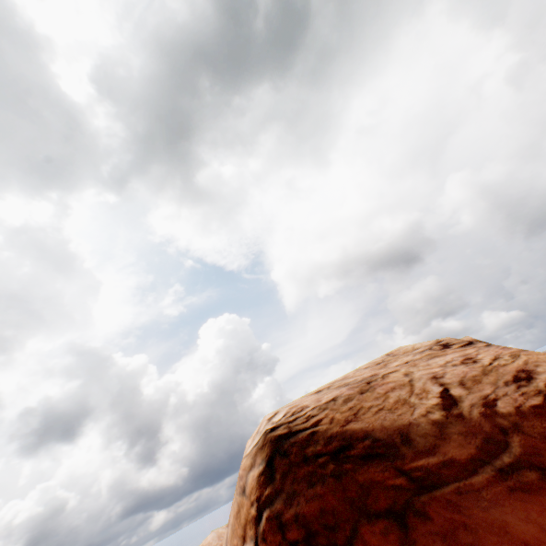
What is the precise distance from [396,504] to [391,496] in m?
0.10

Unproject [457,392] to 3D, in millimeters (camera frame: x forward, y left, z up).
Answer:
(6599, -4022, -2643)

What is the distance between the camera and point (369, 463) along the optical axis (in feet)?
17.2

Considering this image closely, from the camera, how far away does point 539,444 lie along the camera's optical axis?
501 centimetres

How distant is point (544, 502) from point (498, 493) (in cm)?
53

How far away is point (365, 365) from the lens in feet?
39.1

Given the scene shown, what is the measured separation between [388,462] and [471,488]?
1.19m

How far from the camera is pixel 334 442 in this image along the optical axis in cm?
572

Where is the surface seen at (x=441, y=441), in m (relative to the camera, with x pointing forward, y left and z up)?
(5.35, -2.98, -3.01)

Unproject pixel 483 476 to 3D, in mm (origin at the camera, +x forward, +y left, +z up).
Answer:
(4726, -3278, -3186)

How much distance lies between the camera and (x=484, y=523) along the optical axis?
13.8ft

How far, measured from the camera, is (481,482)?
15.3ft

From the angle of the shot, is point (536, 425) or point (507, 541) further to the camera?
point (536, 425)

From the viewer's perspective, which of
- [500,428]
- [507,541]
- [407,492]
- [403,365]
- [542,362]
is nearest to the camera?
[507,541]

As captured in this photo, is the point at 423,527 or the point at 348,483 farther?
the point at 348,483

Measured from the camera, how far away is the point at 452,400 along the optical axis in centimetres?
632

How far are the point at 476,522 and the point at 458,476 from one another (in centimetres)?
63

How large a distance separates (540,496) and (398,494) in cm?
191

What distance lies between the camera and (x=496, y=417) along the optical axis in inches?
219

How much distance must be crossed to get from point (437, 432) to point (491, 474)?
905 mm

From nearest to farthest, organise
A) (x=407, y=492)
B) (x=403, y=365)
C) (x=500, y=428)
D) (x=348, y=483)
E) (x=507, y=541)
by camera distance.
(x=507, y=541)
(x=407, y=492)
(x=348, y=483)
(x=500, y=428)
(x=403, y=365)

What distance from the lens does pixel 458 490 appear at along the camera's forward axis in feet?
15.2

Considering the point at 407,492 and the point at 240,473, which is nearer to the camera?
the point at 407,492
